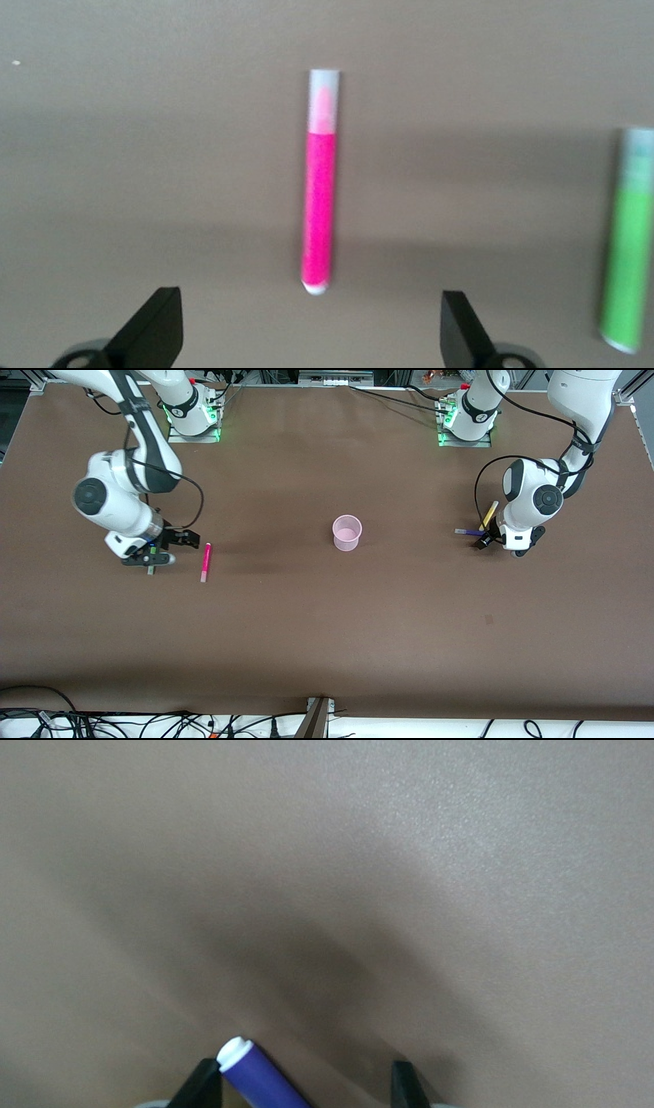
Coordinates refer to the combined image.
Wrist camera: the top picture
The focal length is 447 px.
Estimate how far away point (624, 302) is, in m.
0.255
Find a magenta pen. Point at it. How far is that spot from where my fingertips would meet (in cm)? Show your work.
Where the fingertips would meet: at (316, 301), depth ~ 16.4 cm
Magenta pen: at (321, 196), depth ~ 25.8 cm
Ahead = object depth - fingertip depth = 25.8 - 16.4 = 9.4 cm
Right of the fingertips ~ -0.3 cm
Down from the fingertips ~ -2.7 cm
Distance = sqrt(ahead**2 + right**2 + down**2) = sqrt(9.4**2 + (-0.3)**2 + (-2.7)**2) = 9.8 cm
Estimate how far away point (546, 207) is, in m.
0.256
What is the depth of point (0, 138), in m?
0.273
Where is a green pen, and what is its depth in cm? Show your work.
Location: (632, 243)
Edges: (617, 349), (643, 128)
Size in the image = sqrt((643 - 617)**2 + (349 - 128)**2) = 223 px
True size ~ 13.1 cm
Distance from the camera = focal length * true size / size in the image = 447 * 13.1 / 223 = 26.3 cm
